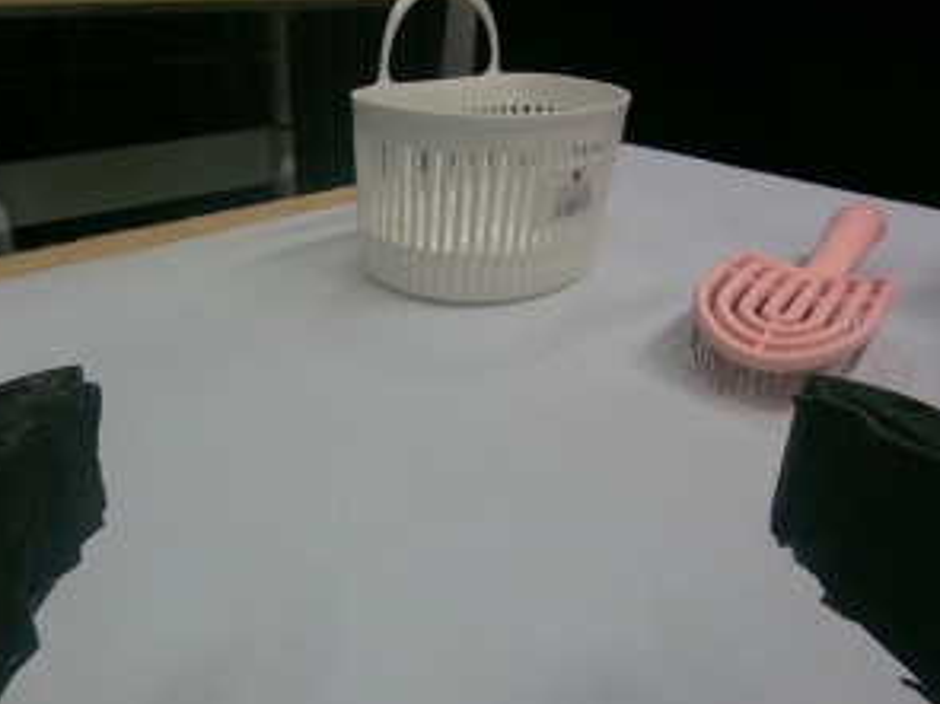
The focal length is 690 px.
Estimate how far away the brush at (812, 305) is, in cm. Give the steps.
Actual size: about 9.0 cm
Endpoints: (695, 357), (876, 277)
Size in pixels = sqrt((876 - 695)^2 + (357 - 277)^2) = 198 px
Distance from the camera = focal length * actual size / size in pixels = 690 * 9.0 / 198 = 31.4 cm
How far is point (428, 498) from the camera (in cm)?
24.3
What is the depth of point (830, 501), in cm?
8.1
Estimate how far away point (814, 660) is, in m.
0.19
